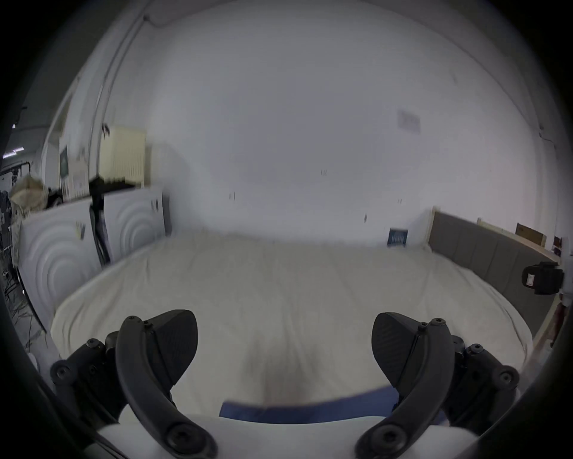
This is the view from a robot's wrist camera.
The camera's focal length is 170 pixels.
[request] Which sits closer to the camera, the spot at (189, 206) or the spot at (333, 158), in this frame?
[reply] spot at (333, 158)
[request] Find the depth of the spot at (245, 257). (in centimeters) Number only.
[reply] 81.6
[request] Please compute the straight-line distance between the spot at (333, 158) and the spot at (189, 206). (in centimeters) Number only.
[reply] 117.7
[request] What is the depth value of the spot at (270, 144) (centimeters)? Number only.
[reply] 108.1
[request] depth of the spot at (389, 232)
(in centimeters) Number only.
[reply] 116.7
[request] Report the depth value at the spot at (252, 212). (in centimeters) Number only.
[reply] 121.8
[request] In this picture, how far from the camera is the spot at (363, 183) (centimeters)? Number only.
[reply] 109.5
